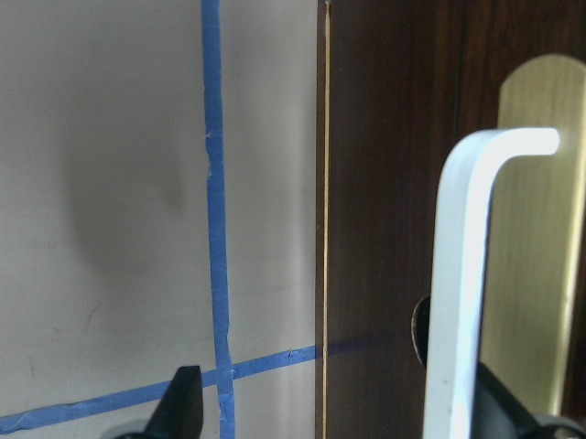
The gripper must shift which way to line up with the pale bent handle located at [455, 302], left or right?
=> right
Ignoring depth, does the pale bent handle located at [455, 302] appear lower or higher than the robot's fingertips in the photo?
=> higher
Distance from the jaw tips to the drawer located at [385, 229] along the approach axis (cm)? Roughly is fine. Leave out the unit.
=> 5
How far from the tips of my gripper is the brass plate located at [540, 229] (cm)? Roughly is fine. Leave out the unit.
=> 9
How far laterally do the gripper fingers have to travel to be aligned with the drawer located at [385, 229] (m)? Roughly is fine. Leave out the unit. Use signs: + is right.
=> +0.03
